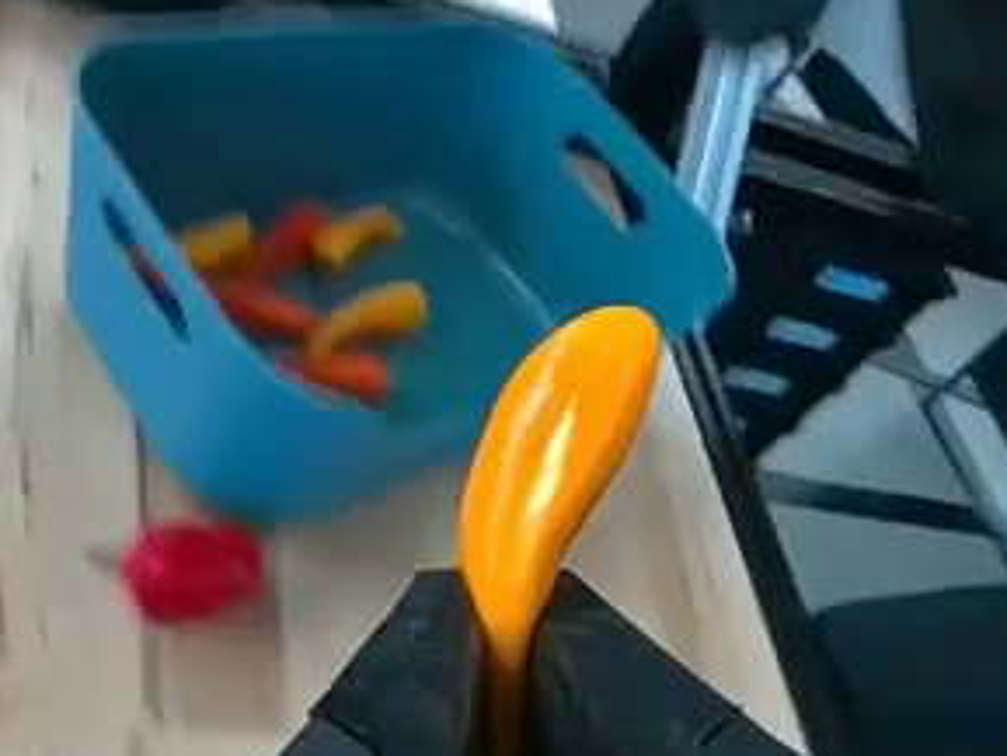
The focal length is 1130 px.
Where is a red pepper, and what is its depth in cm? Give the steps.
Pixel: (189, 566)
Edge pixels: (122, 579), (264, 561)
Apparent size = sqrt((264 - 122)^2 + (579 - 561)^2) = 143 px
Actual size: about 3.8 cm
Distance = focal length * actual size / apparent size = 1130 * 3.8 / 143 = 30.0 cm
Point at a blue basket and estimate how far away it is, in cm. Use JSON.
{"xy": [423, 116], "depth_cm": 43.2}
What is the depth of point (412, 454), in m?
0.325
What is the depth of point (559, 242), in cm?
43.6
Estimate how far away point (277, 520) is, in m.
0.335
